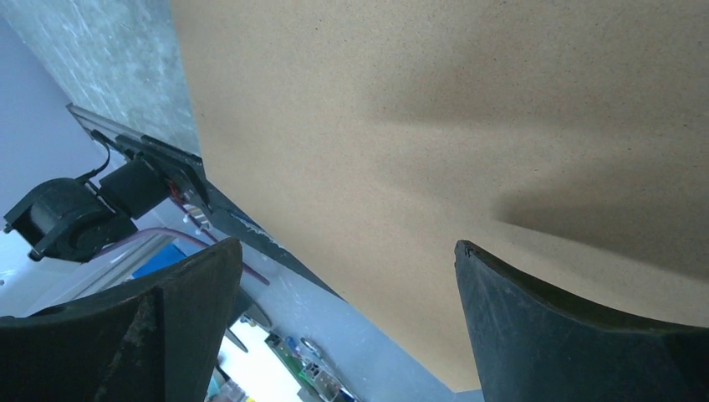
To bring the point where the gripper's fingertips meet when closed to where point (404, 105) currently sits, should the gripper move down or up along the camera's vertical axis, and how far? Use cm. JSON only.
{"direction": "up", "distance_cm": 5.8}

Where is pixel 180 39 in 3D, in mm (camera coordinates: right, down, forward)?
(-116, -102, 231)

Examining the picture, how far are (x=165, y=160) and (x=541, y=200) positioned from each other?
1.337 ft

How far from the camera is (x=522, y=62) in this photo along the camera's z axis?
4.43 inches

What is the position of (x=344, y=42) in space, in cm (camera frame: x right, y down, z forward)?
(-0.7, -6.5, 15.0)

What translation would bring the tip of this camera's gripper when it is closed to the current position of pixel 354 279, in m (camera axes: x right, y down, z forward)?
(0.000, 0.046, 0.145)

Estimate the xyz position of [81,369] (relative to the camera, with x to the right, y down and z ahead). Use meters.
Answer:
(-0.050, 0.030, 0.064)

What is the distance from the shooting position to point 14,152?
22.59 inches

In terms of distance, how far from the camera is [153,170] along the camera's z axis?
0.443 m

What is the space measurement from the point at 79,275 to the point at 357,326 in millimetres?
618

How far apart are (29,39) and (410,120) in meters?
0.616

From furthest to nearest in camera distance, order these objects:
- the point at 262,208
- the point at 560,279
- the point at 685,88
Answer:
the point at 262,208
the point at 560,279
the point at 685,88

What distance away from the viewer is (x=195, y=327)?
106mm

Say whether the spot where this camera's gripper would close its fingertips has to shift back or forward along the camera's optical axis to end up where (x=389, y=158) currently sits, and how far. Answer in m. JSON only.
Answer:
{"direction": "forward", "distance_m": 0.028}

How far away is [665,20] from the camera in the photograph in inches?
3.43

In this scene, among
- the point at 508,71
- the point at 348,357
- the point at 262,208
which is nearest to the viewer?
the point at 508,71

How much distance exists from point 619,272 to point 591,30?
91mm

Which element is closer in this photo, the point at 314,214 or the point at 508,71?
the point at 508,71

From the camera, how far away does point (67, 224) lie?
0.364 m

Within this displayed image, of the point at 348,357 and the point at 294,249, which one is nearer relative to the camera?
the point at 294,249

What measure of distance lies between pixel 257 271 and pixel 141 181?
0.619 feet

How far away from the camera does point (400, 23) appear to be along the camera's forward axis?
0.423 ft

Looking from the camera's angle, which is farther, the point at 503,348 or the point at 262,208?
the point at 262,208

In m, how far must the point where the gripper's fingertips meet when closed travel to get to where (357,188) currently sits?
0.065

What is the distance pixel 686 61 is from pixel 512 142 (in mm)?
51

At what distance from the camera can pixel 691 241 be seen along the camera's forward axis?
0.380ft

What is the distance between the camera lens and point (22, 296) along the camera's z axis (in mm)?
374
